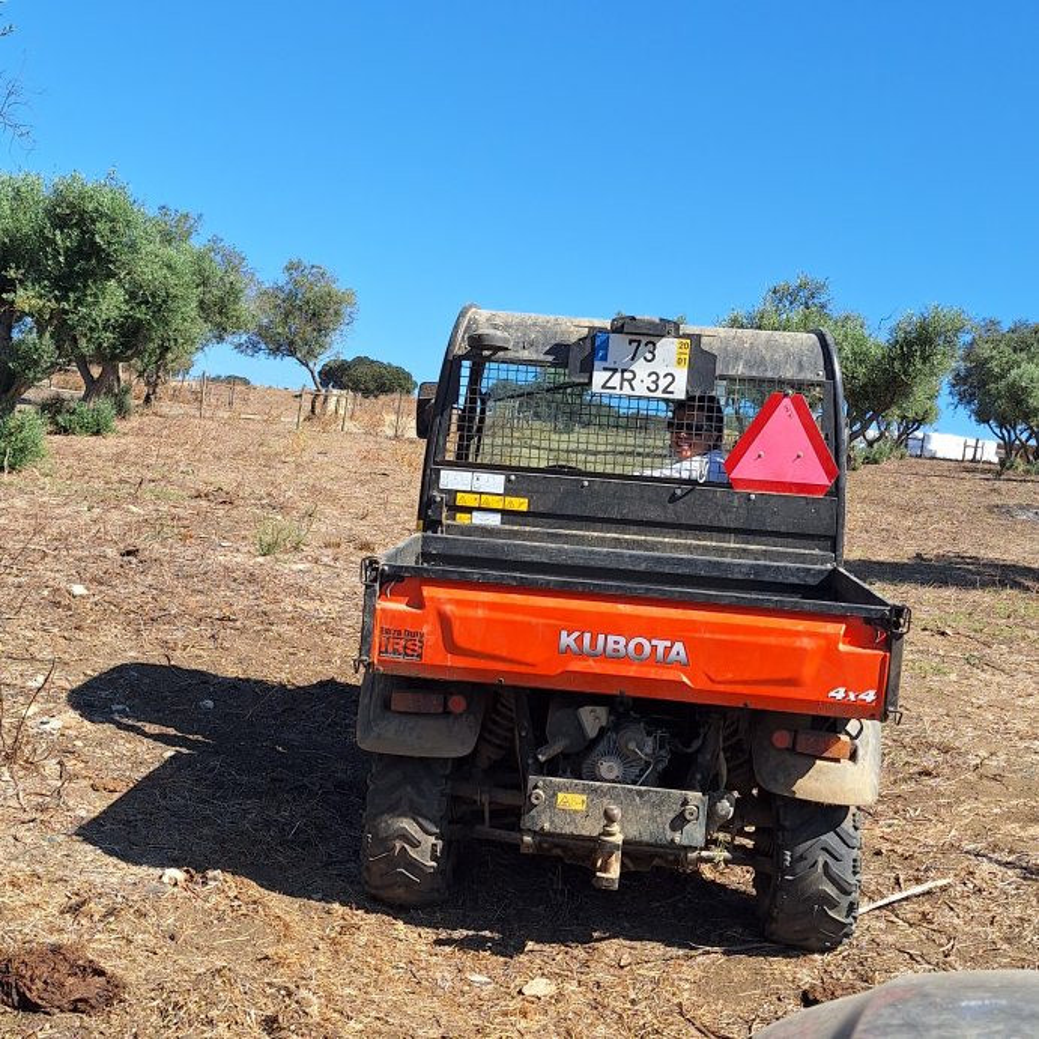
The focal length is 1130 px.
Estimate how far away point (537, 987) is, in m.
4.00
